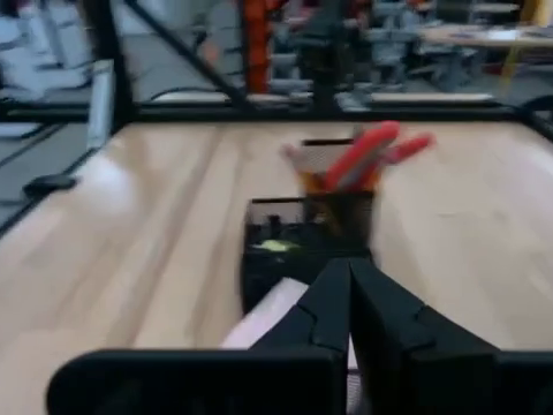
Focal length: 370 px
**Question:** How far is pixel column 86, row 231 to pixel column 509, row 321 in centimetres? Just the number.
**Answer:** 40.5

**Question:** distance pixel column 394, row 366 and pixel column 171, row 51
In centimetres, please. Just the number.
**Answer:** 68.4

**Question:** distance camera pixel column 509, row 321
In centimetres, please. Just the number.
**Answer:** 27.7

